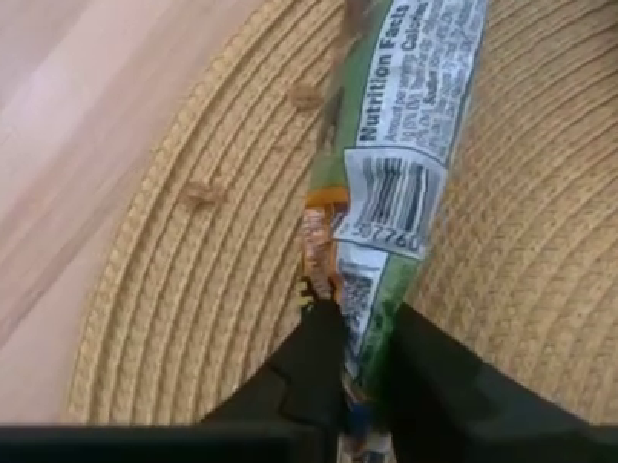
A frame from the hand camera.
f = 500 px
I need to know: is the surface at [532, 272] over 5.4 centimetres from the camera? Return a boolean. true
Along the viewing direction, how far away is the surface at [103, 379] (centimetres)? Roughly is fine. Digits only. 12
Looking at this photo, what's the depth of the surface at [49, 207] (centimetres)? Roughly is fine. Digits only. 13
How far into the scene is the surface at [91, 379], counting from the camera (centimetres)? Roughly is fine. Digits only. 12
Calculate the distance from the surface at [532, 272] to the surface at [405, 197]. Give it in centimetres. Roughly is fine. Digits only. 4
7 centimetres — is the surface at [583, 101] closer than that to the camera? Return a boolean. false
